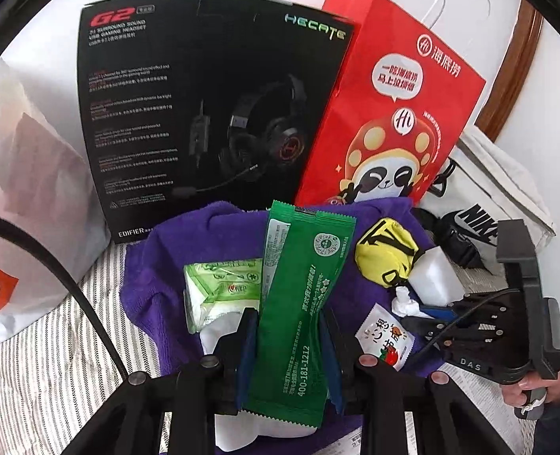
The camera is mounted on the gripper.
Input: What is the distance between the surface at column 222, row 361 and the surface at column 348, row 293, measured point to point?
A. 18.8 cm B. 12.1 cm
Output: A.
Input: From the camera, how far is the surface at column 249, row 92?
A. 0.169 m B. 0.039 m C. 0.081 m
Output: A.
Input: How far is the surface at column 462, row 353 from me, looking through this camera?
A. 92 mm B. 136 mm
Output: B.
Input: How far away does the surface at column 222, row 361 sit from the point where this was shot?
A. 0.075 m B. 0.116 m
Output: A.
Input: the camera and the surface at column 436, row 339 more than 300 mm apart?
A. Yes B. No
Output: B.
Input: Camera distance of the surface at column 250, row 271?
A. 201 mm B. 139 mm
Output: A.
